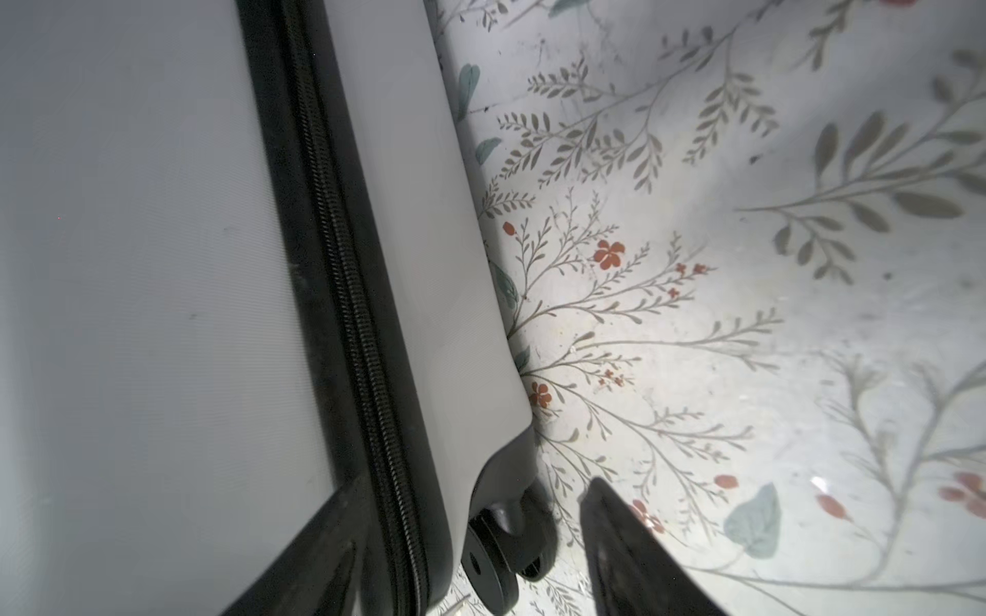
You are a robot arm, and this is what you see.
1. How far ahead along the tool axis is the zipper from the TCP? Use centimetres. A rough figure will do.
4 centimetres
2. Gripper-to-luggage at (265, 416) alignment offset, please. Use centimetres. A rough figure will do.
Left: 7 centimetres, up: 1 centimetre
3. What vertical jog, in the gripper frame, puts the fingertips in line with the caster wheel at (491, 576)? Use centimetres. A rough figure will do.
Down: 13 centimetres
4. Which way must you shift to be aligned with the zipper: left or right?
Left
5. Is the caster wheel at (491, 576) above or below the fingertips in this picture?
Below
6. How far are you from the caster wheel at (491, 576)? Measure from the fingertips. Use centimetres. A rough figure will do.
14 centimetres
